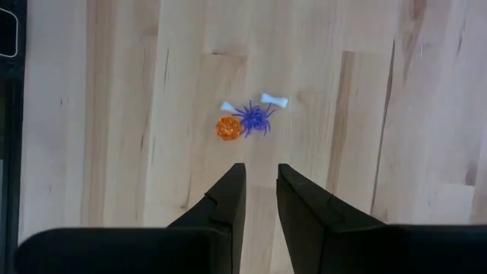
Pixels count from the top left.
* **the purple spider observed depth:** 234 millimetres.
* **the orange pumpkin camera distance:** 234 millimetres.
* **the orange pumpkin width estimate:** 24 millimetres.
